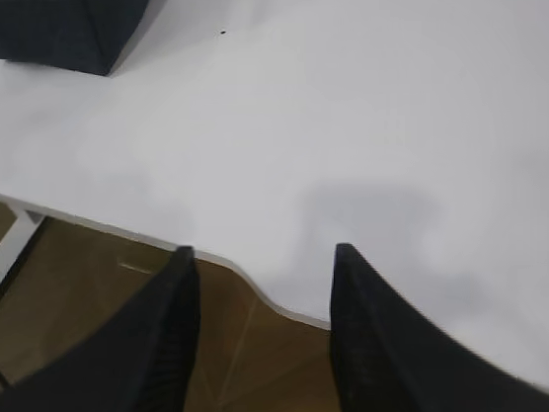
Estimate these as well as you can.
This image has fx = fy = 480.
the brown floor at x=66, y=284 camera range (cm) = 123.0
depth gap point x=472, y=79 vs point x=12, y=202 (cm) = 6.5
larger camera distance point x=414, y=403 or point x=246, y=160 = point x=246, y=160
point x=266, y=257 z distance from camera (cm) = 37.0
sensor-to-point x=24, y=95 distance (cm) = 45.5
